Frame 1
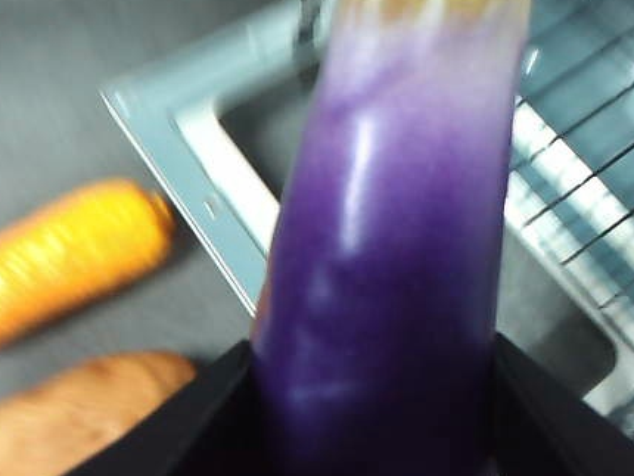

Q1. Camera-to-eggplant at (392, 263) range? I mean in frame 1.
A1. 9.6 centimetres, roughly.

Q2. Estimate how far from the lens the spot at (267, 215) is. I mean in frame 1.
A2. I'd say 33.5 centimetres.

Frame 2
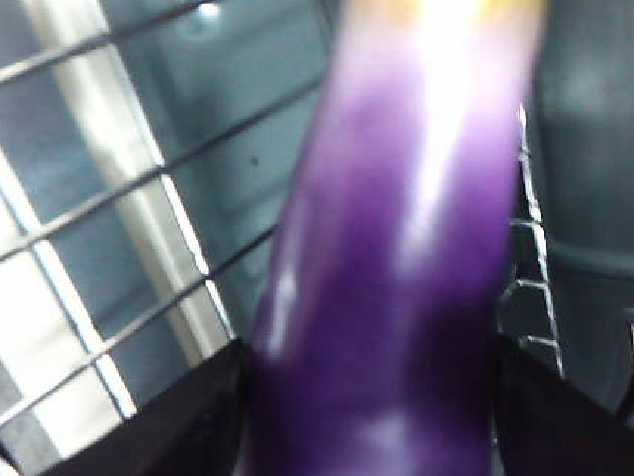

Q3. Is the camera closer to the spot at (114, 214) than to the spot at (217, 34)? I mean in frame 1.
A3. yes

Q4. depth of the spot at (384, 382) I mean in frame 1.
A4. Its depth is about 9.7 centimetres.

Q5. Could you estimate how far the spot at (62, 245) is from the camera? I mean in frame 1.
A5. It's about 31.8 centimetres away.

